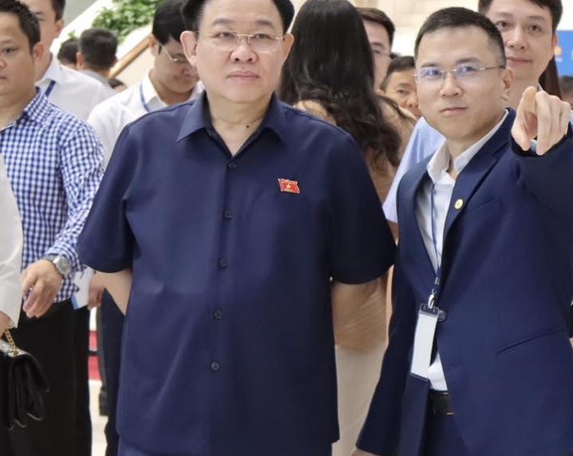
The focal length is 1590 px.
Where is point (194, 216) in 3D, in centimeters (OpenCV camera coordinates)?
(-20, -3, 341)

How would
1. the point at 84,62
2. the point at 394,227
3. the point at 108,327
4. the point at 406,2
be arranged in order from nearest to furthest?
the point at 394,227 < the point at 108,327 < the point at 84,62 < the point at 406,2

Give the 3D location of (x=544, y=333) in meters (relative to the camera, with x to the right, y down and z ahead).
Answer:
(0.52, 0.21, 3.21)

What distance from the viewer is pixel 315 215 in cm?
340

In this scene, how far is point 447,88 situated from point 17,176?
5.52 ft

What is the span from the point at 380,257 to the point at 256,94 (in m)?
0.45

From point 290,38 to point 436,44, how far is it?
0.37 m

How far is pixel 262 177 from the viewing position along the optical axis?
341 cm

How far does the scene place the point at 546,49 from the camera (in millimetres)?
4095

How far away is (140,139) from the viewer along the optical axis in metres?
3.51

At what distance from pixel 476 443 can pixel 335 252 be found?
54 centimetres

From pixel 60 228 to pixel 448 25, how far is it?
1.68 metres

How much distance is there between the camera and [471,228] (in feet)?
10.7

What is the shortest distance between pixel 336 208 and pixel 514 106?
2.89 feet

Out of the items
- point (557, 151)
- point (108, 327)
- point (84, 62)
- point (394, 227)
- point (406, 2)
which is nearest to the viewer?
point (557, 151)

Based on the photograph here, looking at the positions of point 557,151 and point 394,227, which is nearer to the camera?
point 557,151

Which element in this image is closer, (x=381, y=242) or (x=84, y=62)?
(x=381, y=242)

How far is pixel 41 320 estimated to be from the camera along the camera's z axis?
4550mm

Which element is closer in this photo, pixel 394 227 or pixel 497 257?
pixel 497 257

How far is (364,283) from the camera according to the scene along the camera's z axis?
11.5 feet

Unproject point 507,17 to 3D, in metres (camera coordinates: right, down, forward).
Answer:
(0.56, -0.53, 4.04)

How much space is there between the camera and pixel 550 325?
127 inches

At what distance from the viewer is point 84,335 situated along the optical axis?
4.83 m
